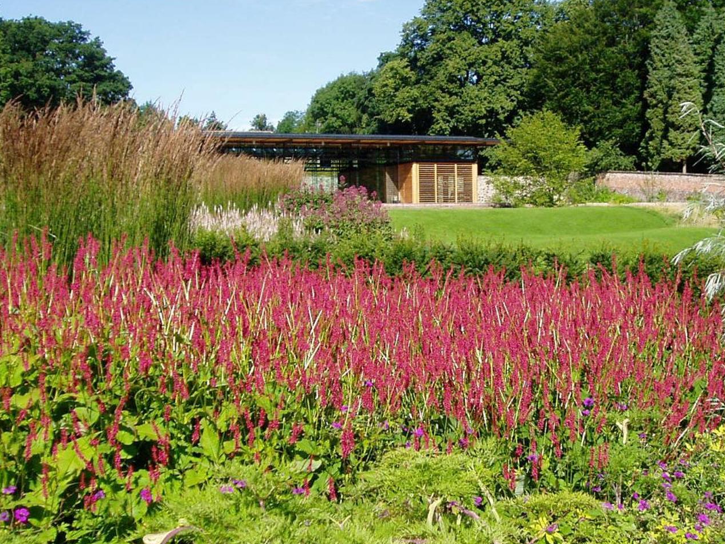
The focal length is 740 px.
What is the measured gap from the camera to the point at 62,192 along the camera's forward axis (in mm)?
6316

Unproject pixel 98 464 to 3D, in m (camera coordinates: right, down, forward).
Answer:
(-0.90, 0.66, 2.64)

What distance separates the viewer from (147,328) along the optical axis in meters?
3.47

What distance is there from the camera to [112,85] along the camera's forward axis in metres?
60.9

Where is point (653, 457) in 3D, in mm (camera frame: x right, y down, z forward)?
(1301, 829, 3194)

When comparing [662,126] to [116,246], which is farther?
[662,126]

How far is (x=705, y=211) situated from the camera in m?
5.73

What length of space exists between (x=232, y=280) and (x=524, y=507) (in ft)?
9.55

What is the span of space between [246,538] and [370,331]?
8.84ft

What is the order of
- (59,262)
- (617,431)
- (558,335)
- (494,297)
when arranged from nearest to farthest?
(617,431) → (558,335) → (494,297) → (59,262)

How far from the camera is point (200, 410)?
312 centimetres

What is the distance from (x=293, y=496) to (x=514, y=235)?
17204mm

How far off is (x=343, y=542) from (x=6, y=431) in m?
1.68

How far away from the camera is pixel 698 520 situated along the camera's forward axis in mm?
2780

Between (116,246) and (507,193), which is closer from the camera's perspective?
(116,246)

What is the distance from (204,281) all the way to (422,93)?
1714 inches

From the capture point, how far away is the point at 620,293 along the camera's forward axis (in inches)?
205

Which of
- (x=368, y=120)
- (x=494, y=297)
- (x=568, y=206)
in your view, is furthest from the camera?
(x=368, y=120)

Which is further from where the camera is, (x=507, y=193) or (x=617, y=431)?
(x=507, y=193)

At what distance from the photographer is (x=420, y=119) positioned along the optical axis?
49.8 metres

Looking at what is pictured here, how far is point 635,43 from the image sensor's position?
136ft

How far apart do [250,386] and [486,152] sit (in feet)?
111

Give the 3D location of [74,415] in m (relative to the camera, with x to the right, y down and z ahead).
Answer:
(-1.06, 0.53, 2.85)
